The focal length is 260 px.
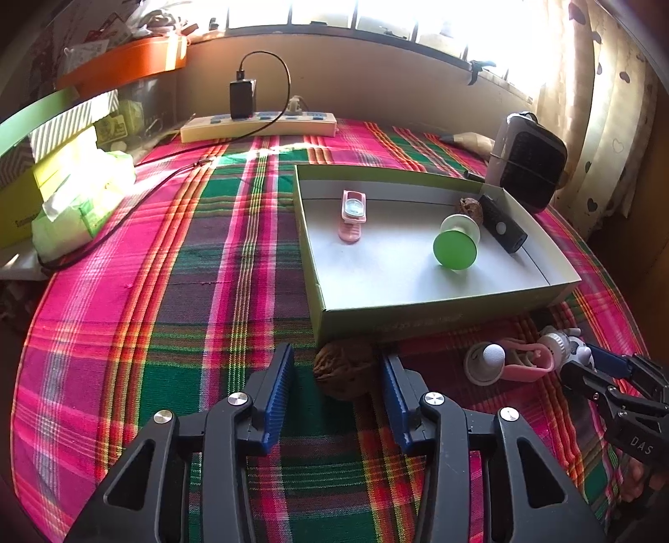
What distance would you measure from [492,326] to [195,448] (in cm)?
18.1

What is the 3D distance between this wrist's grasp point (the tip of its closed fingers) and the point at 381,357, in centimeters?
2.9

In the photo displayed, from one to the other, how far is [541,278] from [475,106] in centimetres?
54.0

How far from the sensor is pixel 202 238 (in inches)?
6.95

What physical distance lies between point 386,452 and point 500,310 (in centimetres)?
11.2

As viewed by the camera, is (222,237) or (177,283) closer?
(177,283)

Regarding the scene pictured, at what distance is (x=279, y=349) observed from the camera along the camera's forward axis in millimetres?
116

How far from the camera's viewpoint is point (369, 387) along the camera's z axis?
109mm

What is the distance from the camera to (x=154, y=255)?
16.0 cm

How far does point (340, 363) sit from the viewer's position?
108 millimetres

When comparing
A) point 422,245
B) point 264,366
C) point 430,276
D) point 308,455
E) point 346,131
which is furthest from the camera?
point 346,131

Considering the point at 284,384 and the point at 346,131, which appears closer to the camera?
the point at 284,384

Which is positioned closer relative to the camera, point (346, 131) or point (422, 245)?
point (422, 245)

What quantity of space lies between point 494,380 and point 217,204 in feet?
0.808

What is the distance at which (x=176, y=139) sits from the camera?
13.08 inches

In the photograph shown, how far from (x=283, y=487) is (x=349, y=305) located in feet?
0.345

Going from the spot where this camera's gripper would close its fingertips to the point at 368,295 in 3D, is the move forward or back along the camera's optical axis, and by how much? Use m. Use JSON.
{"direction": "forward", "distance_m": 0.026}

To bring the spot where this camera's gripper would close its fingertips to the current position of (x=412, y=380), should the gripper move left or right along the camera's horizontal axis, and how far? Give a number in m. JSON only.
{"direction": "right", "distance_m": 0.030}

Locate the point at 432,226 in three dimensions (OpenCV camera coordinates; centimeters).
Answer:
(8.9, -5.2, 21.7)

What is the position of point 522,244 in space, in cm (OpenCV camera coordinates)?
(20.6, -4.3, 22.6)

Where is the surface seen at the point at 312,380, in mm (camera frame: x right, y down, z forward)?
(-11, 48, 121)

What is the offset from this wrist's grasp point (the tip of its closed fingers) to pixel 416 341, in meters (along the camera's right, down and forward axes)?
(0.047, -0.002, 0.010)

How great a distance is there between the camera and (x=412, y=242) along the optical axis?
19.7 centimetres

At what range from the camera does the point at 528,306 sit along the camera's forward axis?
15.3cm

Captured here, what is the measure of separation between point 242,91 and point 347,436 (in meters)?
0.436

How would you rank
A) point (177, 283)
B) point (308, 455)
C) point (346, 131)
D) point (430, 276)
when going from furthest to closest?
point (346, 131)
point (430, 276)
point (177, 283)
point (308, 455)

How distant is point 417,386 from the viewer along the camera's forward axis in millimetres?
87
